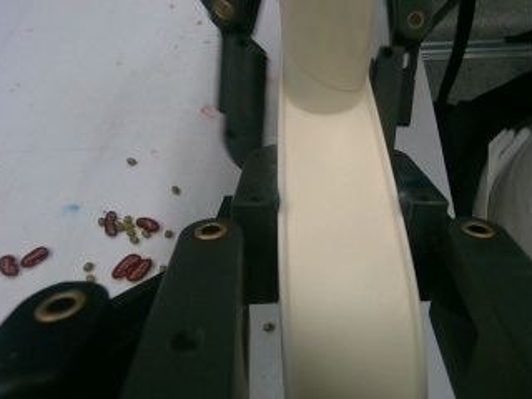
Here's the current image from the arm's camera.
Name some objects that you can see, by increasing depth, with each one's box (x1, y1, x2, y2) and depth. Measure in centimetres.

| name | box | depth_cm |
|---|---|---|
| red kidney bean | [126, 258, 153, 283] | 19.2 |
| red kidney bean | [111, 254, 141, 279] | 19.6 |
| red kidney bean | [20, 246, 50, 268] | 20.4 |
| red kidney bean | [136, 218, 160, 233] | 20.7 |
| red kidney bean | [105, 211, 118, 236] | 21.2 |

